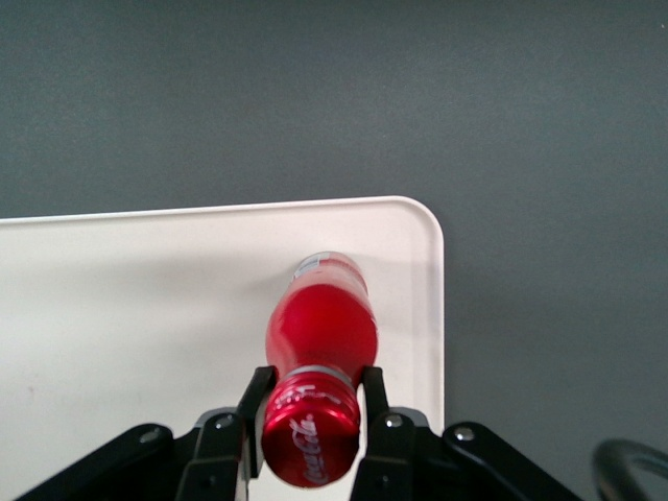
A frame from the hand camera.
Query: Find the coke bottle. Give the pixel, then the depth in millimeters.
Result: (320, 326), 153 mm
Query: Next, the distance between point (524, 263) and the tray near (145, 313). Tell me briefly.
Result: I get 279 mm.
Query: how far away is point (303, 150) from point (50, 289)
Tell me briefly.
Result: Roughly 204 mm in a straight line.
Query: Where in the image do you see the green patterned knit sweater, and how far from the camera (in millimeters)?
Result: I don't see a green patterned knit sweater.
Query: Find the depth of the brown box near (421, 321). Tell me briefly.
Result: No brown box in view, so I can't say.
